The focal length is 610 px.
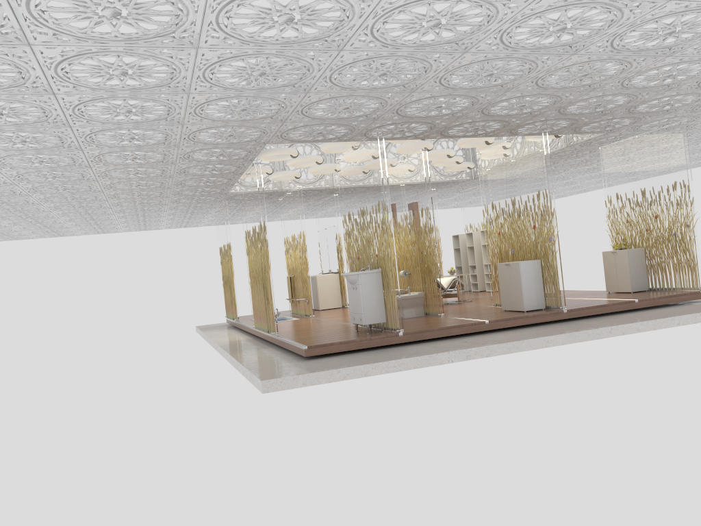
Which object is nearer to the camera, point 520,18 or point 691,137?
point 520,18

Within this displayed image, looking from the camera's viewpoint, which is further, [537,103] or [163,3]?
[537,103]

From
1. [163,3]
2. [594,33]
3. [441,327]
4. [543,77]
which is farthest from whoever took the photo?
[441,327]

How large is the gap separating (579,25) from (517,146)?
3826 mm

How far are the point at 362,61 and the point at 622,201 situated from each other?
6.77m

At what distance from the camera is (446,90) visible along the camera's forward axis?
6.94 m

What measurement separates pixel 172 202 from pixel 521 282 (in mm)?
8426

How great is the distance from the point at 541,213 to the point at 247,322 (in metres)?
6.31

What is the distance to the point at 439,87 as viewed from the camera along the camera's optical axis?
22.3 ft

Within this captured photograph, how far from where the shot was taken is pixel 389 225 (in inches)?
303

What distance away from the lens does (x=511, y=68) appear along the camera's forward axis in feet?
20.9

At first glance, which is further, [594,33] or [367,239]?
[367,239]

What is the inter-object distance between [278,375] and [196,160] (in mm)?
4460

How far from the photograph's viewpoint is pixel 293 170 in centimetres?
1311

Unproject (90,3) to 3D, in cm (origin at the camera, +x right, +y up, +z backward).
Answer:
(-172, 172, -402)

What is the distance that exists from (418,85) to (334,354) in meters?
3.35

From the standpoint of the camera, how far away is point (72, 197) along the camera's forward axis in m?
11.7

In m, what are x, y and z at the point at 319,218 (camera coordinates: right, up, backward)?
(-0.78, 1.12, -15.21)

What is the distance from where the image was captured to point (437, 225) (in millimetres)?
14735

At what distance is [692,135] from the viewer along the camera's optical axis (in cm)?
1193

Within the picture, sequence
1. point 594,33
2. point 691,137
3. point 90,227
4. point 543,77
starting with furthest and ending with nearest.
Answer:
point 90,227 → point 691,137 → point 543,77 → point 594,33

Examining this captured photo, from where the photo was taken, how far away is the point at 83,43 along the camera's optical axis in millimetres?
4647

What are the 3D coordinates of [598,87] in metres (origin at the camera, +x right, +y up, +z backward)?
(3.07, 2.17, -7.50)
